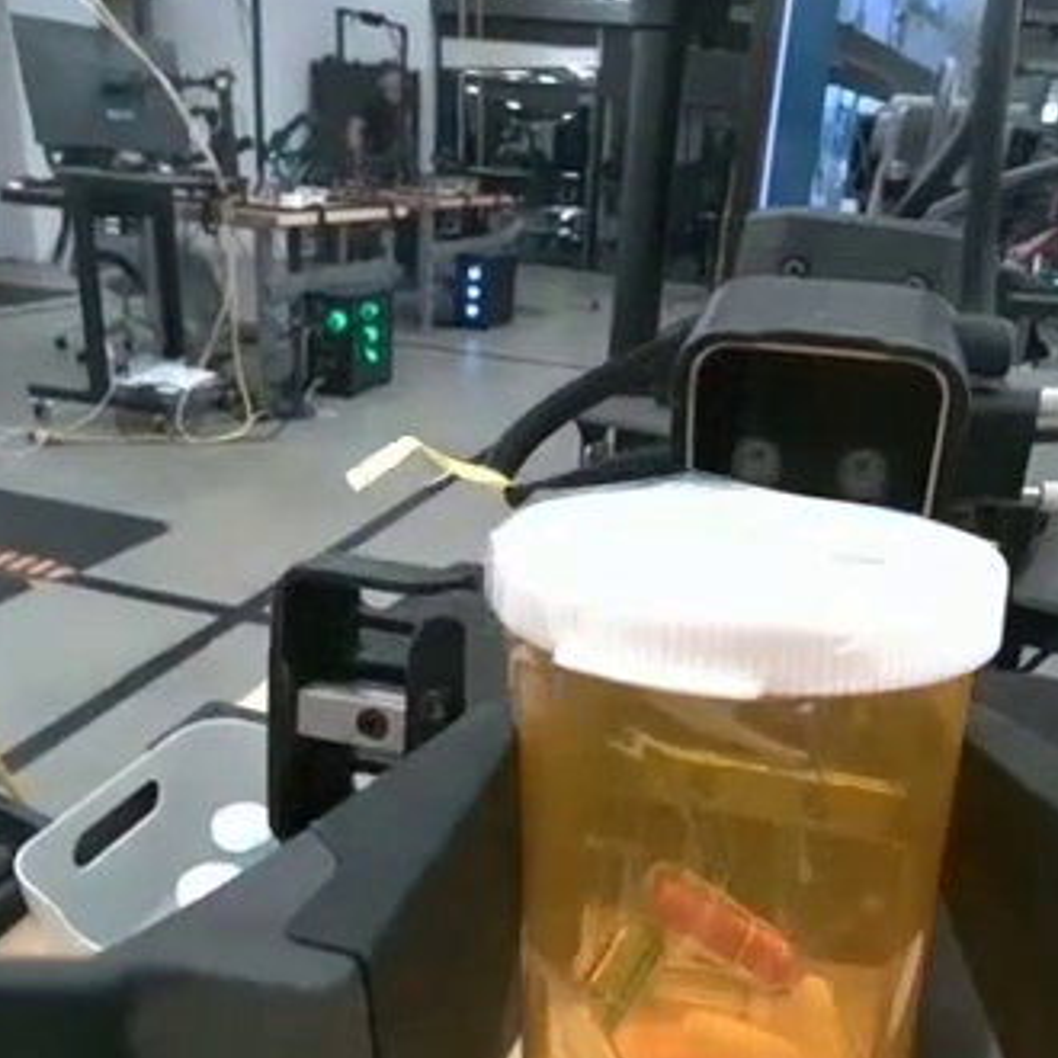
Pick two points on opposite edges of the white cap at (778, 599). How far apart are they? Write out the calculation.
Physical size ≈ 4.3 cm
Opposite edges: (492, 552), (998, 636)
Size in pixels = √((998 - 492)² + (636 - 552)²) = 513 px
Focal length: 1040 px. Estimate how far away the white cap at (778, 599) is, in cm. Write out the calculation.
Depth = focal length × physical size / size in pixels = 1040 × 4.3 / 513 = 8.7 cm
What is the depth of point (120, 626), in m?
2.551
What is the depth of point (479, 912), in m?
0.083
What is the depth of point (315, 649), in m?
0.189
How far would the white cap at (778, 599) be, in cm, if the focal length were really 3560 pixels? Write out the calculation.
Depth = focal length × physical size / size in pixels = 3560 × 4.3 / 513 = 29.8 cm
